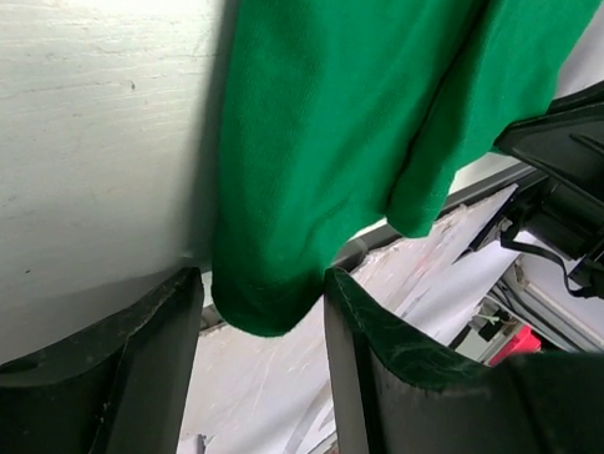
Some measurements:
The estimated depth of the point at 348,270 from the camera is 0.243 m.
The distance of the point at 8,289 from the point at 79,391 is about 0.051 m.
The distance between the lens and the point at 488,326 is 1.163 m.
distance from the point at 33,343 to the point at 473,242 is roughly 0.388 m
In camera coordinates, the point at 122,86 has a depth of 0.090 m.
